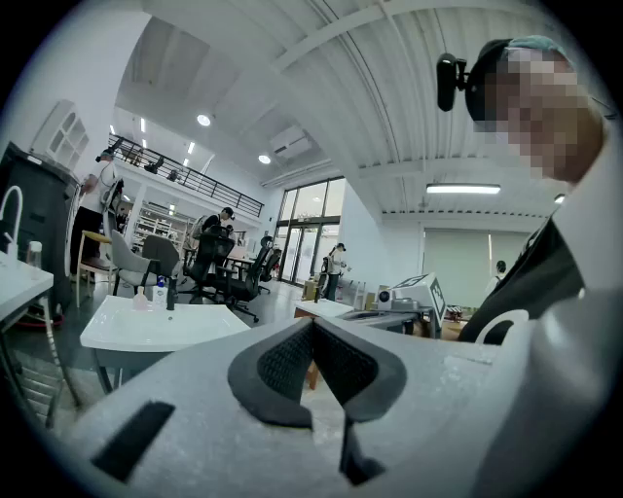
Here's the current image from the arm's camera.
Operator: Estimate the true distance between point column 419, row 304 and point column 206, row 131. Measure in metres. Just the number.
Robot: 7.726
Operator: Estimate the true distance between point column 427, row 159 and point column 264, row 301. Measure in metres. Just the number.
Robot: 3.985
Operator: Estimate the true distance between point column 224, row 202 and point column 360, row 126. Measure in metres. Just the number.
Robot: 6.178
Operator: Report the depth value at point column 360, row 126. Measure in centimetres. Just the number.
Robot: 148.2
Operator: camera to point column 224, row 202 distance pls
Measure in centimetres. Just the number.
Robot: 575.5
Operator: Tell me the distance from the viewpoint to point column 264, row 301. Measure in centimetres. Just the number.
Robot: 303.8
